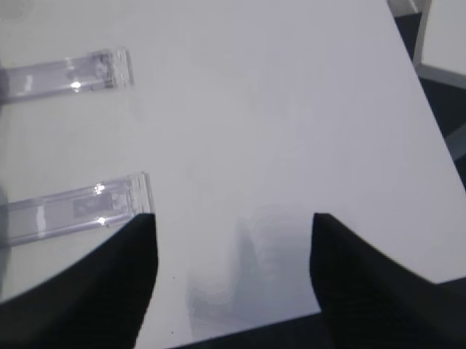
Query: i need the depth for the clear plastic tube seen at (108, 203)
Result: 11.5 inches
